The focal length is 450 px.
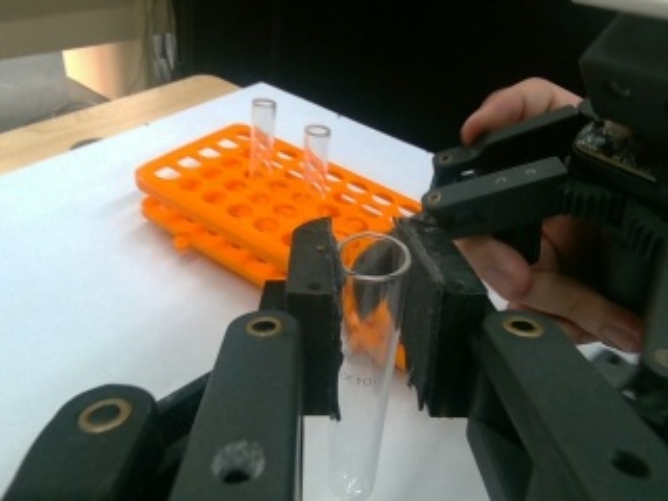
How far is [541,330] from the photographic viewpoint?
7.2cm

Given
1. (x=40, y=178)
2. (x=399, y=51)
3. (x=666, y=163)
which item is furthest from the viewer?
(x=399, y=51)

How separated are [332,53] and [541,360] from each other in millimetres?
1287

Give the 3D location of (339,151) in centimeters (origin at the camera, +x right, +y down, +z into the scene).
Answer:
(0.5, -10.8, 49.5)

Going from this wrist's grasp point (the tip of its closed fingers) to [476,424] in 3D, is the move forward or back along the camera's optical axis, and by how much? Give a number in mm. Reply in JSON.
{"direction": "back", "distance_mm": 34}

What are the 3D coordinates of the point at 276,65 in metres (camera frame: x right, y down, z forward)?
(-0.173, -0.554, 1.351)

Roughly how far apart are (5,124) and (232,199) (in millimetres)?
1834

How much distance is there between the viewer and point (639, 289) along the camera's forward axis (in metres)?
0.175

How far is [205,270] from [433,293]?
0.269m

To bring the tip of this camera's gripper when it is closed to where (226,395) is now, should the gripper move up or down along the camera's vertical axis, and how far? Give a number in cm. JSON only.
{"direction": "down", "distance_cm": 1.7}

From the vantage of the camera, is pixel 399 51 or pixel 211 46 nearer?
pixel 399 51

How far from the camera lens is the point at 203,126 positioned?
1.605 feet

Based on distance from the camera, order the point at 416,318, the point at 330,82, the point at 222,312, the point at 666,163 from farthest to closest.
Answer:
the point at 330,82 → the point at 222,312 → the point at 666,163 → the point at 416,318

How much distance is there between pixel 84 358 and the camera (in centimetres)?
25.5

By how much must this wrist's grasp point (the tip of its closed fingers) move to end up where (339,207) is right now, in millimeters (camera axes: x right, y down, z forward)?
(-3, -33, 217)

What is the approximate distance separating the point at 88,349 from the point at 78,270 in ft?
0.229

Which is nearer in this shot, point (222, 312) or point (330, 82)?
point (222, 312)

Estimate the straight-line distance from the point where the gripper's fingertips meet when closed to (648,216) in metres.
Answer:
0.092

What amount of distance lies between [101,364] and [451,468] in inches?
8.03

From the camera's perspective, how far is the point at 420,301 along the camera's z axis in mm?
85

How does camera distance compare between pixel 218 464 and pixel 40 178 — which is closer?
pixel 218 464

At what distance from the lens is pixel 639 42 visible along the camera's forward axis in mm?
118

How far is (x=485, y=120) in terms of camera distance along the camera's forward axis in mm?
187

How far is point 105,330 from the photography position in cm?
27.1

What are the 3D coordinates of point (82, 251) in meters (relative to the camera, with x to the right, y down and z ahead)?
(-0.180, 0.001, 0.317)

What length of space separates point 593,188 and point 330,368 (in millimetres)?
119

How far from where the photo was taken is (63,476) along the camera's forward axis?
4.9 centimetres
